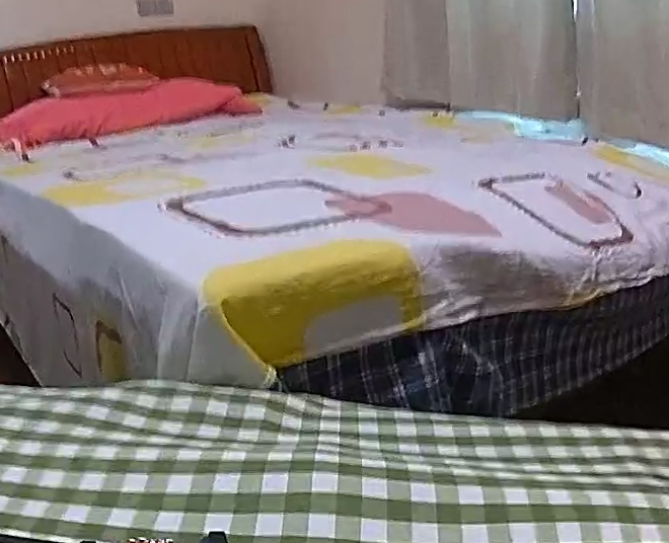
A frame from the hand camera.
Question: Please identify which of pixel (472, 66) and pixel (502, 154) is nearest the camera. Use a full sentence.
Answer: For pixel (472, 66) versus pixel (502, 154), closer to the camera is pixel (502, 154).

Question: I need to know if pixel (54, 505) is closer than 0.59 metres to the camera.
Answer: yes

Question: Give me the range from the camera to pixel (123, 495). Use a full sentence.
Answer: The distance between the lens and pixel (123, 495) is 0.335 metres.

Question: Quick one: pixel (496, 428) or pixel (257, 472), which is farther out from the camera? Use a full sentence.
Answer: In this photo, of pixel (257, 472) and pixel (496, 428), the more distant one is pixel (496, 428).

Question: What's the depth of pixel (107, 303) in this frame? Use a full sentence.
Answer: Pixel (107, 303) lies at roughly 0.645 metres from the camera.

Question: Determine the distance from pixel (472, 66) to pixel (496, 428). Use a full sentence.
Answer: The distance of pixel (472, 66) from pixel (496, 428) is about 1.607 metres.

